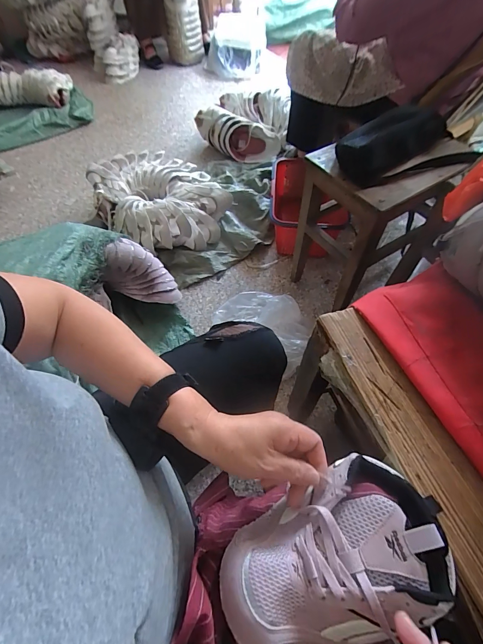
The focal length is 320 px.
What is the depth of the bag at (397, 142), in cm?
68.5
